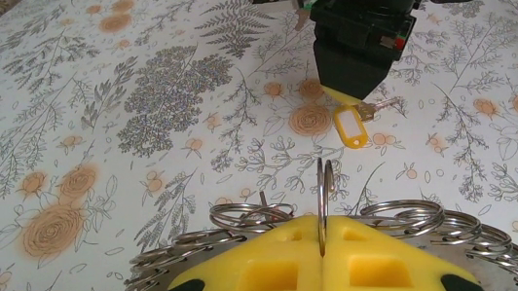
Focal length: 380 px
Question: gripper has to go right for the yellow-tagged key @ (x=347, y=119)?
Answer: yep

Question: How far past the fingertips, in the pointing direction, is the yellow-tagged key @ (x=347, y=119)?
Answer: 23.2 cm forward.

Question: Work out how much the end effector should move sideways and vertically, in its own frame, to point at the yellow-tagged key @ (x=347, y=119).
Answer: 2.7 cm right, then 9.8 cm down.

